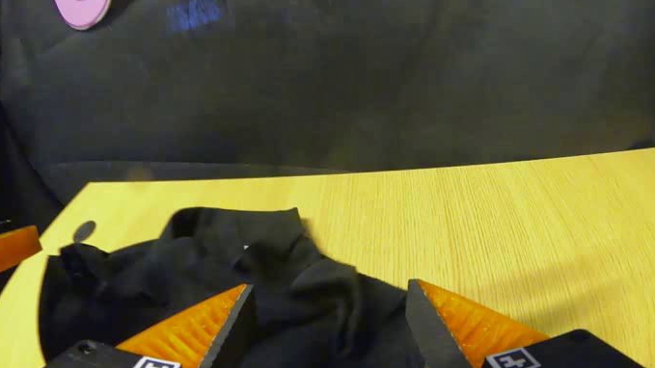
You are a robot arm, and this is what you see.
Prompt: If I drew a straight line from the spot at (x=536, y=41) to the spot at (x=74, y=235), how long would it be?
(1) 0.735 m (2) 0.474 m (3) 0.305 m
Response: (1) 0.735 m

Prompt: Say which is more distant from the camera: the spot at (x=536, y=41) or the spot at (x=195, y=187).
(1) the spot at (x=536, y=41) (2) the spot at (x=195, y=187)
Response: (2) the spot at (x=195, y=187)

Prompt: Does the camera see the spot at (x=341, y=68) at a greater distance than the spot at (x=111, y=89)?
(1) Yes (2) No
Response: (2) No

